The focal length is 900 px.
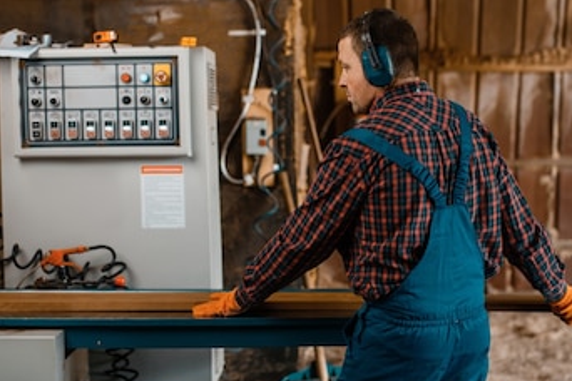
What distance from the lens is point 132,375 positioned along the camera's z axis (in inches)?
128

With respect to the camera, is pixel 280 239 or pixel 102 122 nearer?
pixel 280 239

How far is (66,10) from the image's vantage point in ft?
14.2

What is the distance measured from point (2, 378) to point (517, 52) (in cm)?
436

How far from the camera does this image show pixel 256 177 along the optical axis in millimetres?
4352

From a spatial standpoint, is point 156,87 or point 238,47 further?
point 238,47

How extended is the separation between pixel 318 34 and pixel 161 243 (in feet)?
9.76

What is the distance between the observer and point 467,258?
2.38 metres

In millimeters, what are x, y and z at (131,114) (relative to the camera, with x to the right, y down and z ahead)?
(-541, -267, 3169)

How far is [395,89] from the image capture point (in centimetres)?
245

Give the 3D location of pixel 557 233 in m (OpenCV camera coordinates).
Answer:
(1.91, 0.30, 6.28)

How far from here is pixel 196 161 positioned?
10.6 feet

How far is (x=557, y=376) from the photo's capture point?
5155 mm

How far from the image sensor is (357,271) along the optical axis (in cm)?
237

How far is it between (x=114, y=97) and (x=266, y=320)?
3.36 ft

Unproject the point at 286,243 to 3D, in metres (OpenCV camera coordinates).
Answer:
(0.00, 0.14, 2.42)

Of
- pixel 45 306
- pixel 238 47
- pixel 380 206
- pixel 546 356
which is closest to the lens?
pixel 380 206

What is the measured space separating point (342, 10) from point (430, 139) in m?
3.67

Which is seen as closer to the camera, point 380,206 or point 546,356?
point 380,206

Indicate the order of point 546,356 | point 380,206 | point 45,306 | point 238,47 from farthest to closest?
point 546,356 > point 238,47 > point 45,306 > point 380,206

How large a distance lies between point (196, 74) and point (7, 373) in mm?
1193

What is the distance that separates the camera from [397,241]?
2.31 m

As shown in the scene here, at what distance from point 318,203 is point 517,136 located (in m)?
4.10
